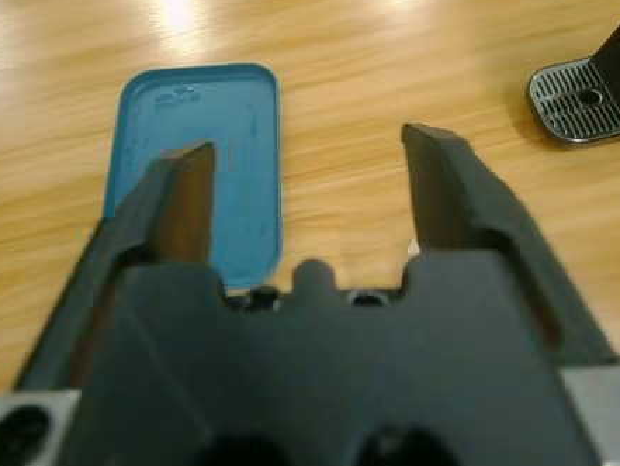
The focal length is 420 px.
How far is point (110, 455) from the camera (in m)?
0.041
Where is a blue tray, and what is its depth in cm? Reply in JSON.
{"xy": [225, 106], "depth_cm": 44.2}
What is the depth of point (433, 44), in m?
0.454
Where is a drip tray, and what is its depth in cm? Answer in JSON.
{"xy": [571, 99], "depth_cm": 38.9}
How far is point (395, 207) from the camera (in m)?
0.389
